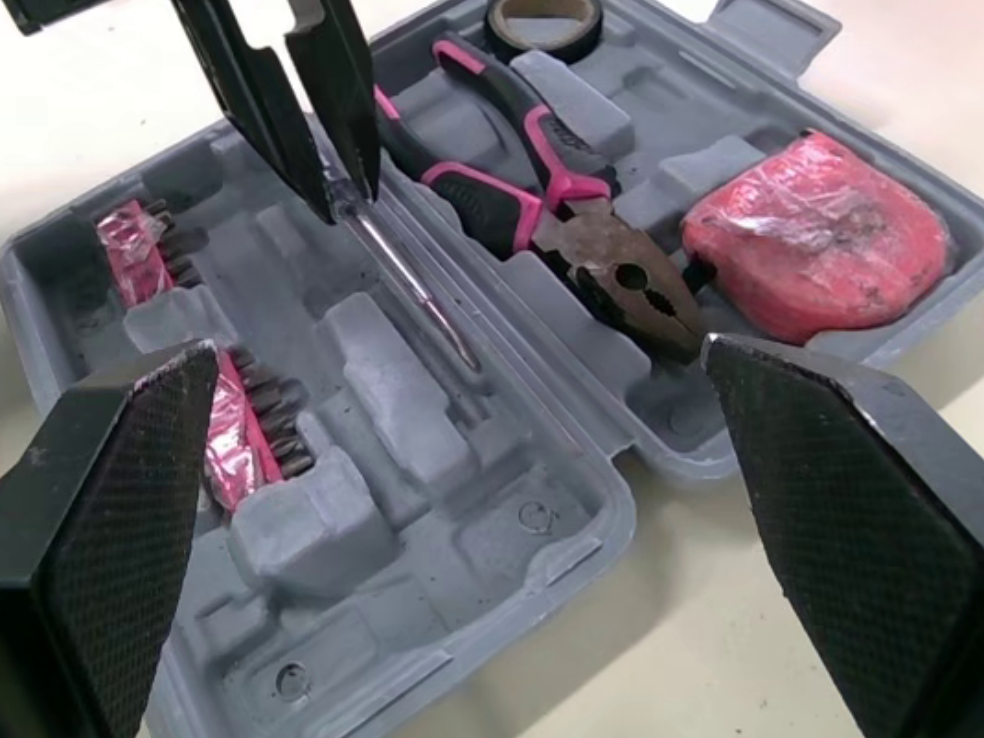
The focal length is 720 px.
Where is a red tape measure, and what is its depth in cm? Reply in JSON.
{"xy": [813, 238], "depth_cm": 18.9}
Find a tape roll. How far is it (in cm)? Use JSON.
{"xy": [545, 15], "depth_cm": 27.6}
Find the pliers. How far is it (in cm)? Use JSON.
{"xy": [598, 247], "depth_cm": 20.5}
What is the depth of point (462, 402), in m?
0.19
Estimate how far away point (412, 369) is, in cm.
19.6
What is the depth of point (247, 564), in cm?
17.4
